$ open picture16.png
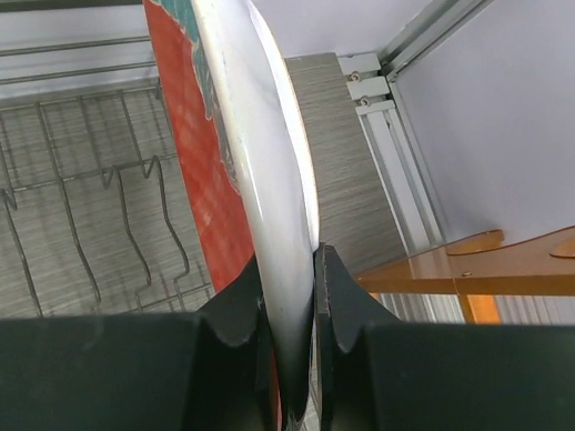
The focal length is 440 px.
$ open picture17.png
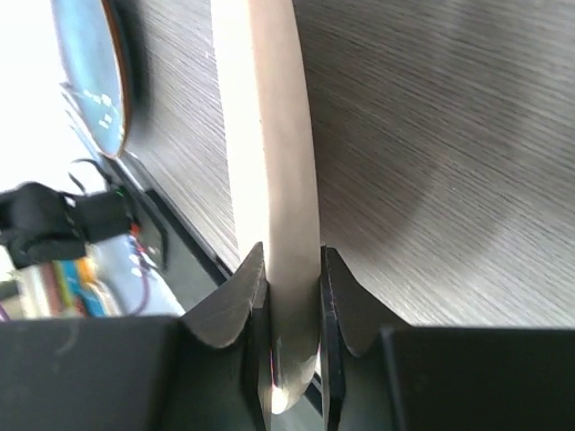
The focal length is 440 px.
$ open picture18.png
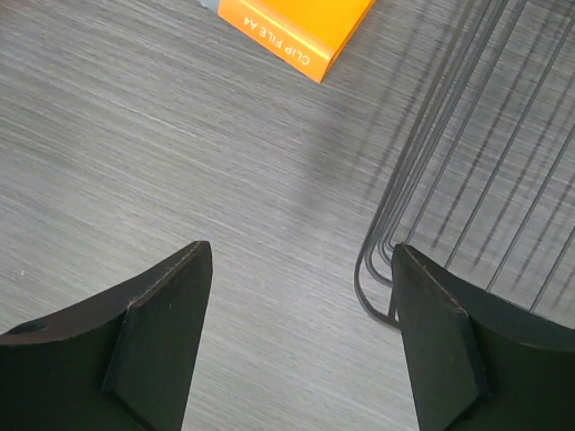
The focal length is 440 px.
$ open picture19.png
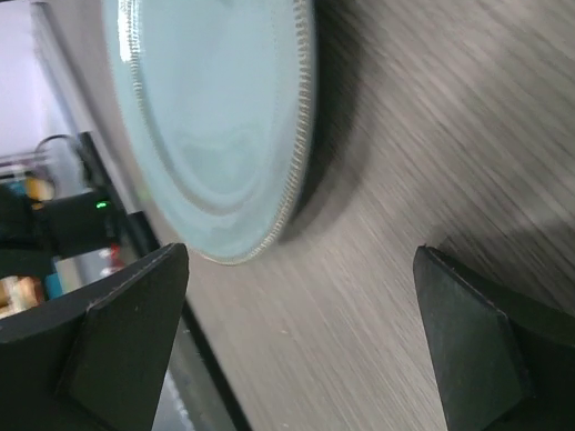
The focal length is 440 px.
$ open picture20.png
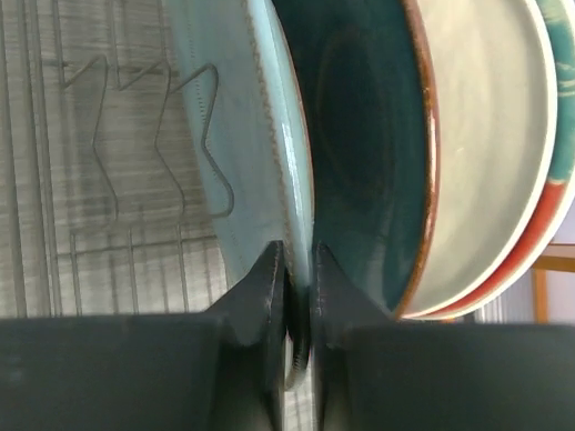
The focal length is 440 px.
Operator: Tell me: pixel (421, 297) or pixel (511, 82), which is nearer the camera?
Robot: Pixel (511, 82).
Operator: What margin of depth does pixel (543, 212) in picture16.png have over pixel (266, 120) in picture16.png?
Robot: 28.2cm.
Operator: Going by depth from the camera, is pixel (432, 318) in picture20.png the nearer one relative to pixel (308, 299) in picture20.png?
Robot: No.
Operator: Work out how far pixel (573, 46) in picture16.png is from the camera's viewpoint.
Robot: 33.0cm.
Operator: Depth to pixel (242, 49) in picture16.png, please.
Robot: 11.2cm.
